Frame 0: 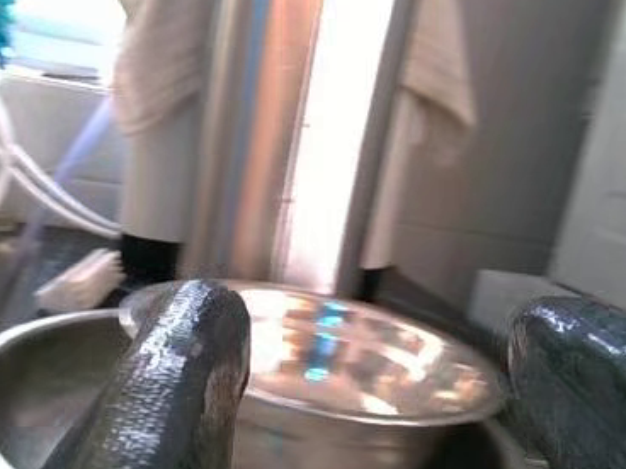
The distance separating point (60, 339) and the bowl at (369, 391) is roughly 5.2 in.
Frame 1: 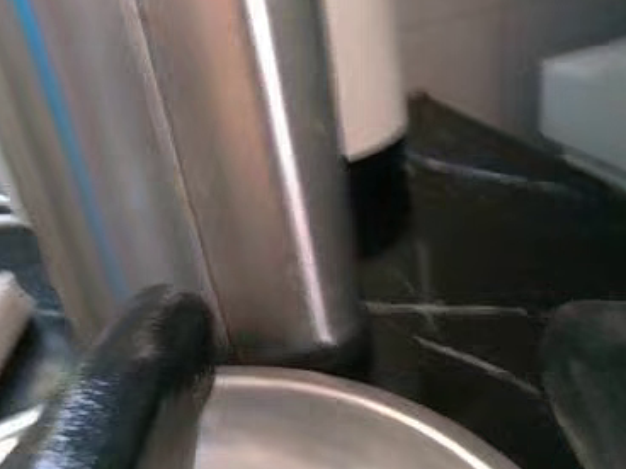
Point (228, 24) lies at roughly 7.9 in from the camera.
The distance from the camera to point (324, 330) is 9.7 in.
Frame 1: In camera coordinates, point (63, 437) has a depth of 2.4 in.
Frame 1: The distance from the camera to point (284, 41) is 8.3 in.
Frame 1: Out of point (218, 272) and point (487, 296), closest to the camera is point (218, 272).
